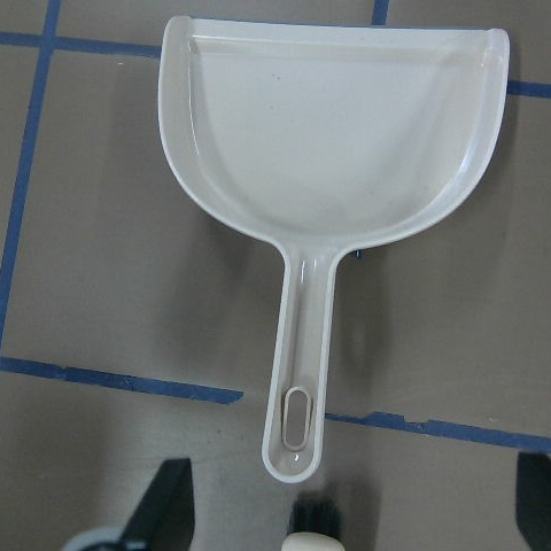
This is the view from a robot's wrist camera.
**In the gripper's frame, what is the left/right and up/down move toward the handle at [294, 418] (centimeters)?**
2 cm to the left / 3 cm down

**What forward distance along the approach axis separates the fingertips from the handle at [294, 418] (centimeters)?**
13 cm

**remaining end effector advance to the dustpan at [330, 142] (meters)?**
0.23 m

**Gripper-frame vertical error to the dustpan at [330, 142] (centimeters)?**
13 cm up

